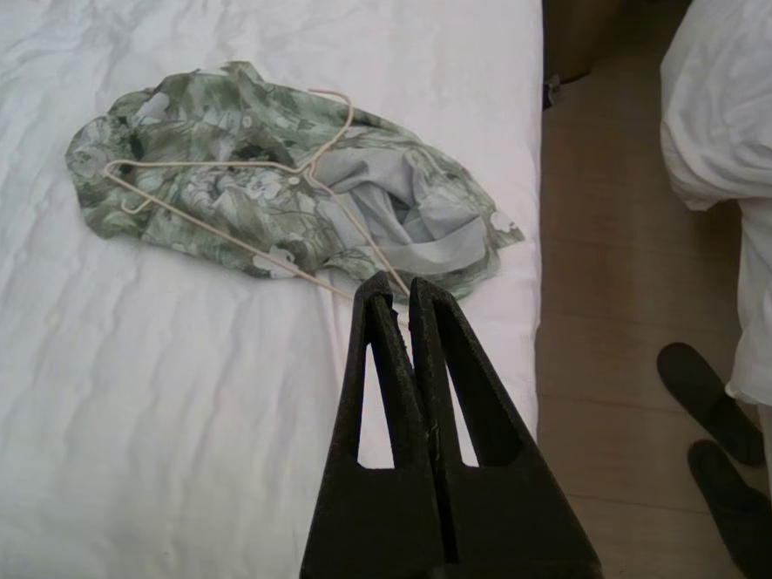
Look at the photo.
Question: Quick one: depth of the shirt? Give it in centimeters. No need to be exact. Just the number.
Answer: 62

Question: What does the shirt measure lengthwise? Give it in centimeters. No need to be exact. Just the number.
Answer: 53

